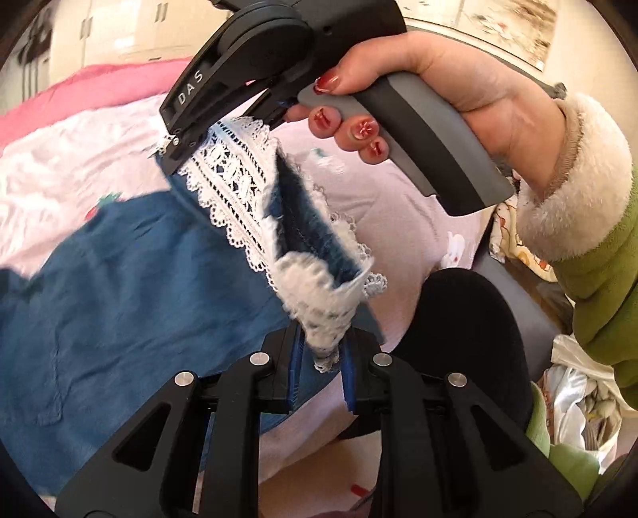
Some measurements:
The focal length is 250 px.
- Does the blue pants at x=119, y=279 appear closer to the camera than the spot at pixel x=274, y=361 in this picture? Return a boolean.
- False
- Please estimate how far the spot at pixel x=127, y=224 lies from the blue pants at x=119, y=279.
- It comes to 2.3 inches.
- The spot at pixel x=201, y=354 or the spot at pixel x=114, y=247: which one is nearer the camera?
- The spot at pixel x=201, y=354.
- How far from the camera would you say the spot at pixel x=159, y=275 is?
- Close to 5.6 inches.
